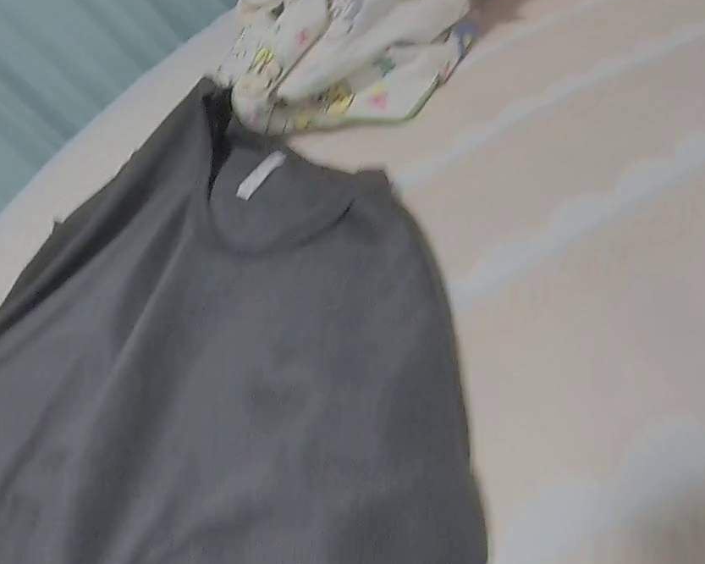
How big is the depth gap between the spot at pixel (x=74, y=317) and the spot at pixel (x=537, y=87)? Measure in millimetres. Return JSON. Answer: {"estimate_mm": 54}
Check whether the distance from the camera to the spot at pixel (x=375, y=125) exceeds 120 mm. Return JSON. Answer: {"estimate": true}
I want the one farther from the camera, the spot at pixel (x=4, y=81) or the spot at pixel (x=211, y=263). Return JSON. Answer: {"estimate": "spot at pixel (x=4, y=81)"}
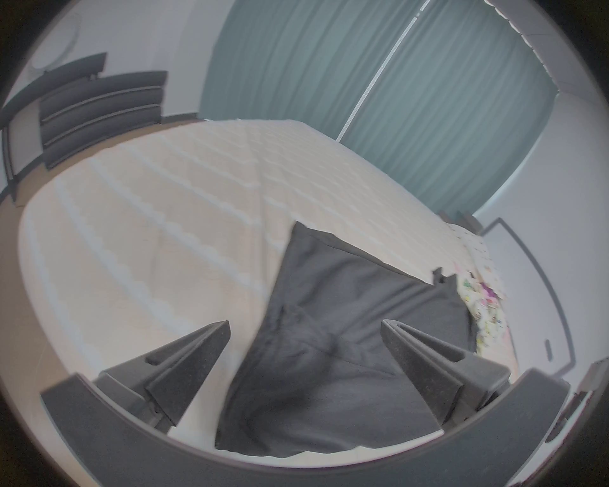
How big is the depth gap between the spot at pixel (x=421, y=199) and the spot at pixel (x=393, y=369)? Measure in millimetres. Return JSON. Answer: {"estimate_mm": 1294}
Check whether the distance from the camera to the spot at pixel (x=335, y=327) exceeds 300 mm. Return JSON. Answer: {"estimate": false}
I want the one farther from the camera, the spot at pixel (x=343, y=320) or the spot at pixel (x=424, y=224). Return JSON. Answer: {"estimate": "spot at pixel (x=424, y=224)"}
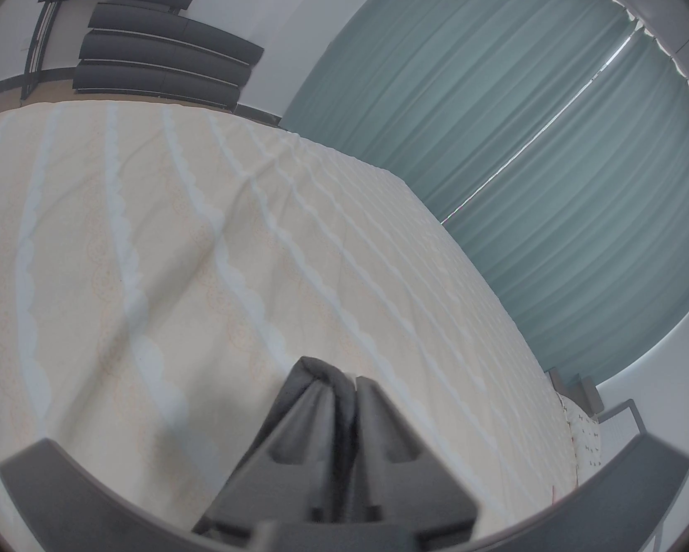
How big is the depth gap between the spot at pixel (x=360, y=263) and the spot at pixel (x=227, y=258)? Measure in millimetres. Return JSON. Answer: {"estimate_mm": 125}
Check whether the distance from the camera to the spot at pixel (x=372, y=149) exceeds 1000 mm. Return JSON. Answer: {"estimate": true}
I want the one farther from the camera, the spot at pixel (x=441, y=106) or the spot at pixel (x=222, y=338). Return JSON. Answer: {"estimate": "spot at pixel (x=441, y=106)"}
